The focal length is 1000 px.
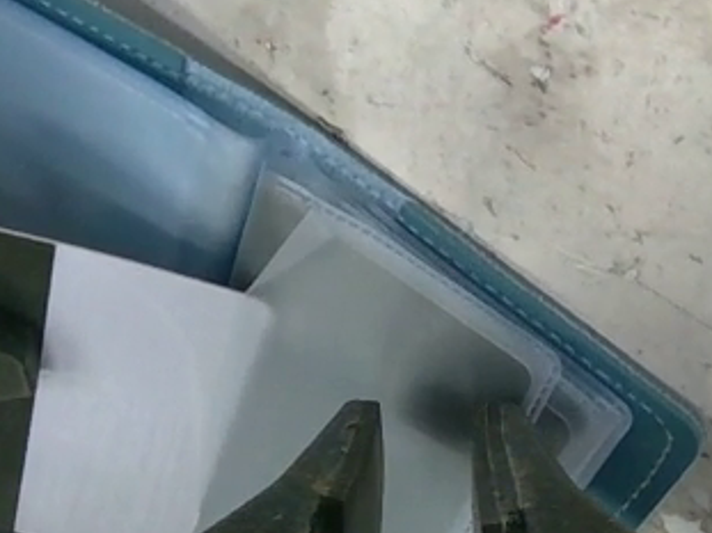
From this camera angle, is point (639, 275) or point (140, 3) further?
point (140, 3)

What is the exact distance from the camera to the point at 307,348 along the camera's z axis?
162 mm

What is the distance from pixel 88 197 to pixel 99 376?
3.1cm

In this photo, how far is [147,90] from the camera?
0.162 m

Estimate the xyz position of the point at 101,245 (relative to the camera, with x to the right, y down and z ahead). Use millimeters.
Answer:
(-44, -3, 182)

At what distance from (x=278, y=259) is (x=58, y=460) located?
66mm

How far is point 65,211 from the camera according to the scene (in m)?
0.182

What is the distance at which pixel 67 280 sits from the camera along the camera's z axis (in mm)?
168

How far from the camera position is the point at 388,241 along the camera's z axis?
151mm

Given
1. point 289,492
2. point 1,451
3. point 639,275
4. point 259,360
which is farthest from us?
point 1,451

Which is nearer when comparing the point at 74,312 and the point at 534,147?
the point at 534,147

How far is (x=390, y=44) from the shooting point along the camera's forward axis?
146 millimetres

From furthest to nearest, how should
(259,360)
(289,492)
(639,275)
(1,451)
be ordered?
1. (1,451)
2. (259,360)
3. (639,275)
4. (289,492)

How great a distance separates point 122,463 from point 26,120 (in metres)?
0.065

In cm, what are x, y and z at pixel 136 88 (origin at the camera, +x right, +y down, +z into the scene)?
(-3.4, -2.8, 16.3)

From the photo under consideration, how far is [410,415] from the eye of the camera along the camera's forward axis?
15.4 centimetres

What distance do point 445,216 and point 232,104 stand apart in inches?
1.48

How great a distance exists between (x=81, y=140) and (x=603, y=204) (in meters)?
0.089

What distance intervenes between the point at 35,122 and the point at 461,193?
0.076 m

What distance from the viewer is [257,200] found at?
0.531 feet

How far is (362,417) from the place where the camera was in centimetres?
13.4

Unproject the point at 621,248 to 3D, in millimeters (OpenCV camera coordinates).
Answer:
(37, -3, 136)

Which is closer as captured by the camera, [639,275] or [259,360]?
[639,275]
